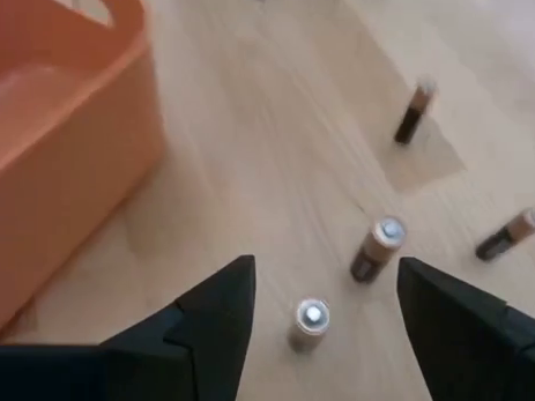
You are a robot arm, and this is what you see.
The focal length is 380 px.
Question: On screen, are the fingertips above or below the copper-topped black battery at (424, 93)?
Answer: below

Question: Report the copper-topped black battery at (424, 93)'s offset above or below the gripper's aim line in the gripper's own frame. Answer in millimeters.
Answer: up by 42 millimeters

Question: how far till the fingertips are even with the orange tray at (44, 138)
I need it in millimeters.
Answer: 30 millimeters

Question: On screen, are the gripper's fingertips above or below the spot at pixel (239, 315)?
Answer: above

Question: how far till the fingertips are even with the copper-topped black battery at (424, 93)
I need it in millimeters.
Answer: 101 millimeters

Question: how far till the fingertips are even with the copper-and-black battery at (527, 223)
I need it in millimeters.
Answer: 48 millimeters

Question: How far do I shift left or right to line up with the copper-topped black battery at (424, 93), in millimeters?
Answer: right by 55 millimeters

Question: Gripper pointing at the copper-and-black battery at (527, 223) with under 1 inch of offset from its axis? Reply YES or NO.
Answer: NO

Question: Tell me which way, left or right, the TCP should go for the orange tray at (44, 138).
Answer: left

